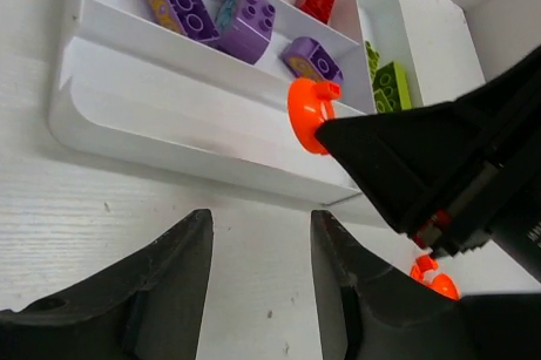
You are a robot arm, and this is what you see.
remaining stroke from the gripper tips to the white plastic tray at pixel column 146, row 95: 14 centimetres.
tool tip to the lego at pixel column 244, row 19: 22 centimetres.
the white plastic tray sideways correction: 8 centimetres left.
